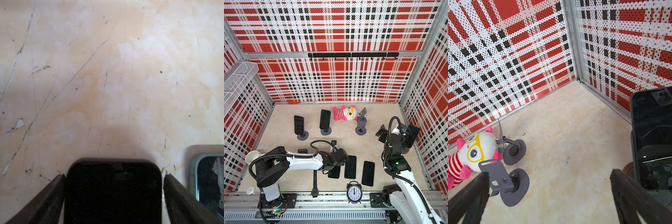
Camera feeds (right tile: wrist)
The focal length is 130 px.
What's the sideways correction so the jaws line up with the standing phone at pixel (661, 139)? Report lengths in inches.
Right 6.6 in.
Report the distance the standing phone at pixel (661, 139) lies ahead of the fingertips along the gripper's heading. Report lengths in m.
0.085 m.
